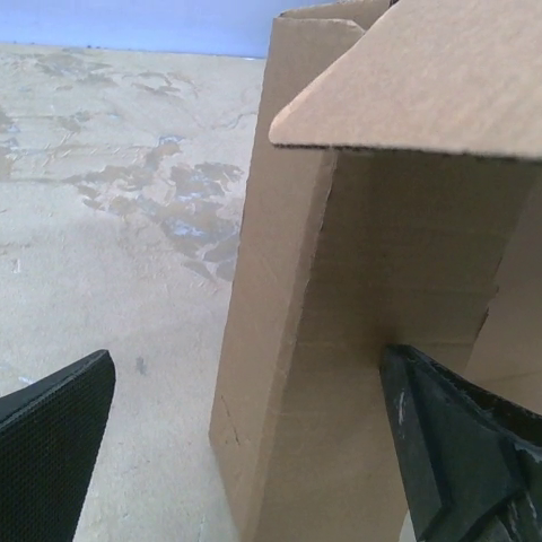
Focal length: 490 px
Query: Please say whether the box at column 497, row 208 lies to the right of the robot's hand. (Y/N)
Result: Y.
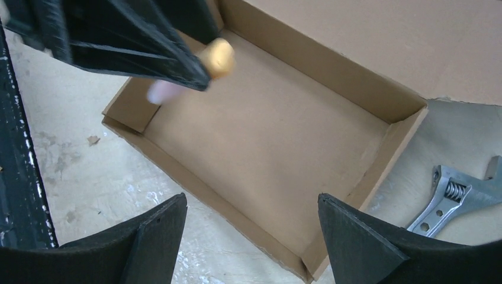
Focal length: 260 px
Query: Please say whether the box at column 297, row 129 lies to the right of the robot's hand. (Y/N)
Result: Y.
